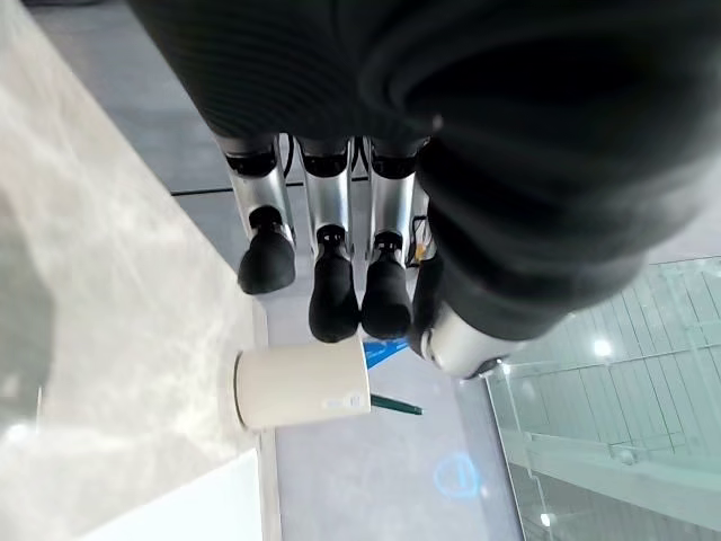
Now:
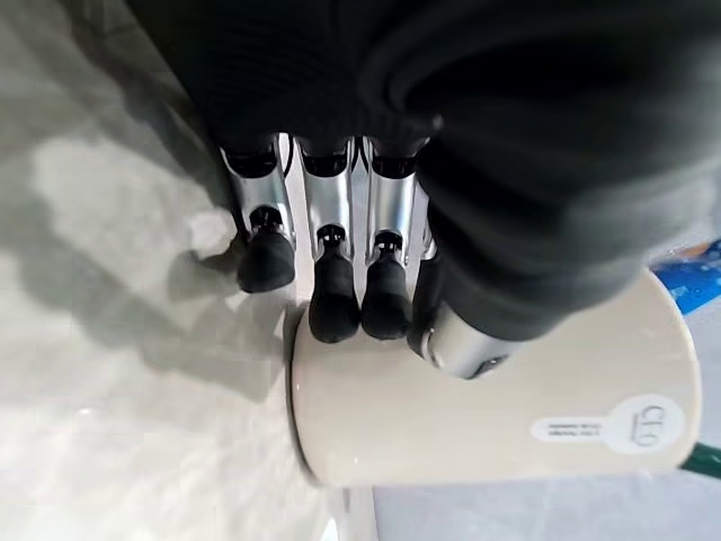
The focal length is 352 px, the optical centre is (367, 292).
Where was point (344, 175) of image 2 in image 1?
on the gripper
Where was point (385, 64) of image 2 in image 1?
on the gripper
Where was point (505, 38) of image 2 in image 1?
on the gripper
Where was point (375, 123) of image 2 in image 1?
on the gripper
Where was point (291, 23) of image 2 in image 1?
on the gripper
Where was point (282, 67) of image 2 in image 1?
on the gripper
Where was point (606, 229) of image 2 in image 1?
on the gripper
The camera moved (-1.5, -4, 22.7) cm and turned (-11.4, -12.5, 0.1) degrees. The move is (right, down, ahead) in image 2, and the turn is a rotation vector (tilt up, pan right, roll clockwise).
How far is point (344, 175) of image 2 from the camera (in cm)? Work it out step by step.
In image 1: it moves with the camera, so can't triangulate
Depth by eye ≈ 12.9 cm
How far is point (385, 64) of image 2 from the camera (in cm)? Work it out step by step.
In image 1: it moves with the camera, so can't triangulate
Depth by eye ≈ 5.5 cm
